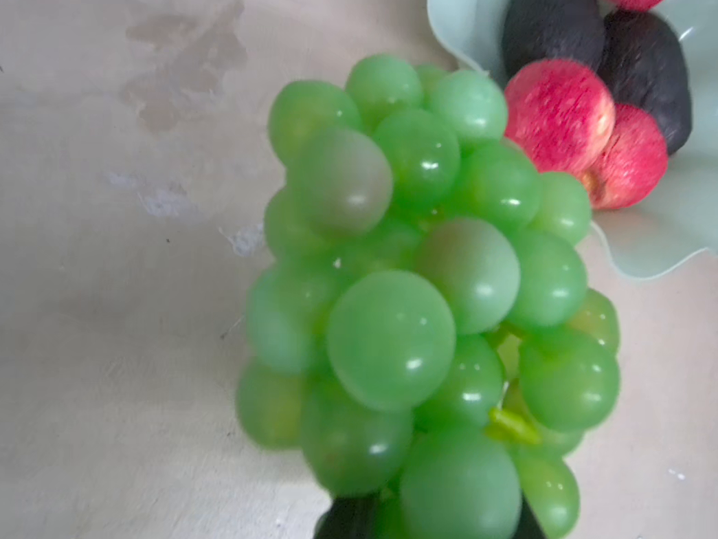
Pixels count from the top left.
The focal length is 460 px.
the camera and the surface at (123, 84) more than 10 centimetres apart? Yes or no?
yes
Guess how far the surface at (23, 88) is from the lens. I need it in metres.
approx. 0.201 metres
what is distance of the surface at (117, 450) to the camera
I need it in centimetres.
approx. 19.5 centimetres
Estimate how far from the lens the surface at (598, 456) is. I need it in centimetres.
approx. 25.5 centimetres
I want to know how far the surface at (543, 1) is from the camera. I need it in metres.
approx. 0.234 metres
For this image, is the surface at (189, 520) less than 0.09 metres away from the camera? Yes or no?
no
